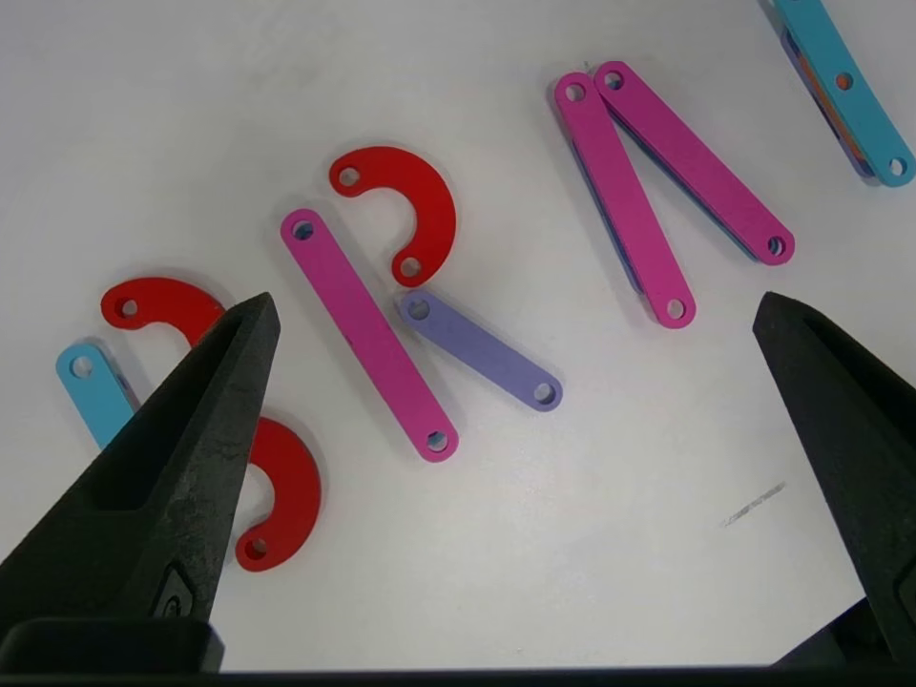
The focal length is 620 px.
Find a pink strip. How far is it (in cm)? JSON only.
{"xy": [308, 237], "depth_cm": 28.0}
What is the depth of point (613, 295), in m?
0.300
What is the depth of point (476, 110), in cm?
29.4
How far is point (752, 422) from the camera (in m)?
0.306
